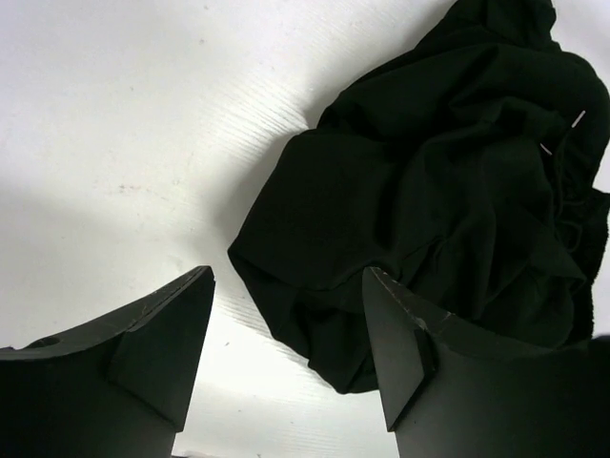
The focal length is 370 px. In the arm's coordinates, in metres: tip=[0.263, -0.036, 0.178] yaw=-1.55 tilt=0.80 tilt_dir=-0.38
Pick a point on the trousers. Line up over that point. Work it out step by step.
Trousers: at (438, 190)
Where the gripper would land: (222, 221)
Error right in the picture ≈ 0.159 m
Error up in the picture ≈ 0.025 m
Picture right, in the arm's axes = (cos(yaw), sin(yaw)) = (cos(-1.55), sin(-1.55)) = (0.021, -1.000)
Picture up, in the arm's axes = (-sin(yaw), cos(yaw)) = (1.000, 0.021)
Move = error right × picture right + error up × picture up = 0.159 × (0.021, -1.000) + 0.025 × (1.000, 0.021) = (0.028, -0.158) m
Goal = tip + move = (0.263, -0.036) + (0.028, -0.158) = (0.291, -0.194) m
Distance to move = √(0.028² + (-0.158)²) = 0.160 m
Already lined up (within 0.02 m)? 0.160 ≥ 0.02, so no
